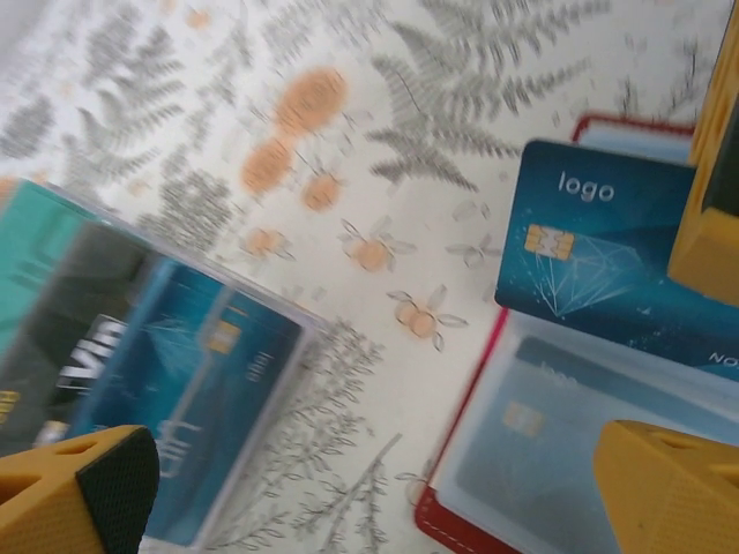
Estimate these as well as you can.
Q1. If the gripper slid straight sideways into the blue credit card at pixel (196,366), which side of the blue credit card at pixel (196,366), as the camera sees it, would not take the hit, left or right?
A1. left

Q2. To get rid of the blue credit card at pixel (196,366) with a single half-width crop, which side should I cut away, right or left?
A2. left

